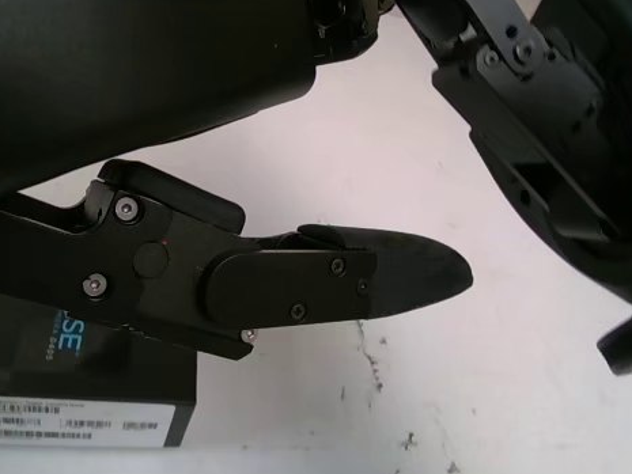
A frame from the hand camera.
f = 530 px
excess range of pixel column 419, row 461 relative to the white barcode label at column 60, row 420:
7.5cm
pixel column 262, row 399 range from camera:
25.2cm
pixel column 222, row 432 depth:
23.4cm
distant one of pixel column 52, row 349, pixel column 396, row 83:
pixel column 396, row 83
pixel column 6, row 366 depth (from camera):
17.6cm
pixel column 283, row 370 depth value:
26.6cm
